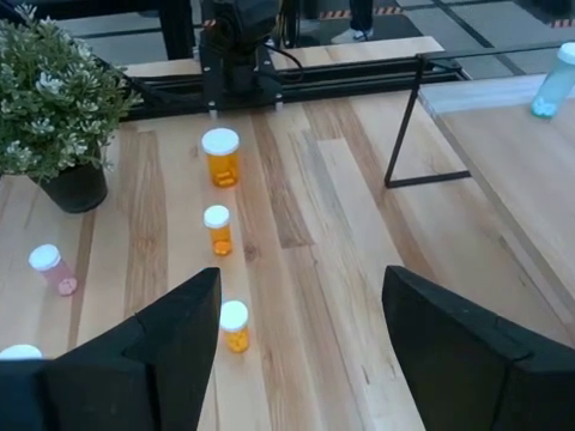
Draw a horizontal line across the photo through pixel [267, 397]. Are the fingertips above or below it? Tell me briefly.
The fingertips appear above pixel [267, 397] in the photo.
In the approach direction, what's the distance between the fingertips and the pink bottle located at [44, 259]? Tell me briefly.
24.2 cm in the pointing direction.
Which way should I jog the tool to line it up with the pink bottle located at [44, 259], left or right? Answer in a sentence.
That's left.
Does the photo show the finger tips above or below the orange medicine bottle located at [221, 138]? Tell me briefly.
The finger tips appear below the orange medicine bottle located at [221, 138] in the photo.
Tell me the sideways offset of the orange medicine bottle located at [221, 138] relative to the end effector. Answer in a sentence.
That's 7.1 cm left.
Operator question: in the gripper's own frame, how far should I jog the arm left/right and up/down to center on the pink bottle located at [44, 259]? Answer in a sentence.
You'd move 23.0 cm left and 11.4 cm down.
